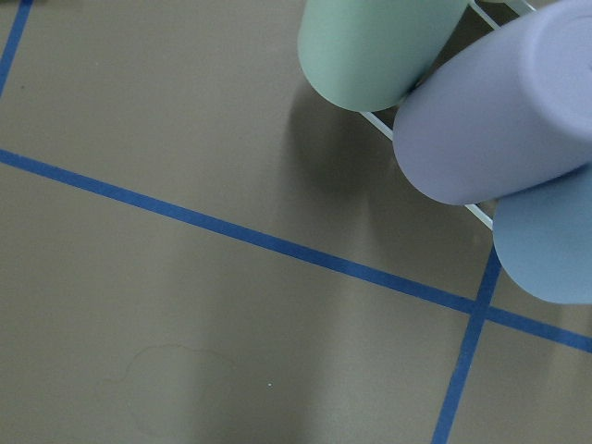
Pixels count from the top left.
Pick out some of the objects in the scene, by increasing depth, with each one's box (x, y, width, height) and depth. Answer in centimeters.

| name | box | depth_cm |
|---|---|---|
| lavender plastic cup | [394, 0, 198, 204] | 15.8 |
| light blue cup | [494, 166, 98, 137] | 20.3 |
| mint green cup | [298, 0, 170, 112] | 20.6 |

